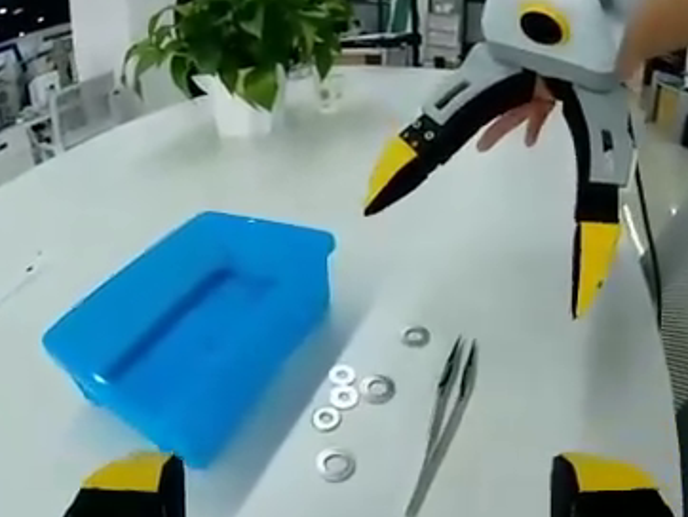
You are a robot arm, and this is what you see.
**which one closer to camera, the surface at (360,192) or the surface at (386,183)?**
That would be the surface at (386,183).

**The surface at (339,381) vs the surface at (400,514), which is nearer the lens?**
The closer one is the surface at (400,514).

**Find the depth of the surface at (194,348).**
Maybe 0.249m.

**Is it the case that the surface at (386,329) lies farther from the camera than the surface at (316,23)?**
No.

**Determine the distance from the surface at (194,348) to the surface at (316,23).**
Estimated: 0.533m.

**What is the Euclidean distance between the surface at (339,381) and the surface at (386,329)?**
Roughly 0.053m in a straight line.

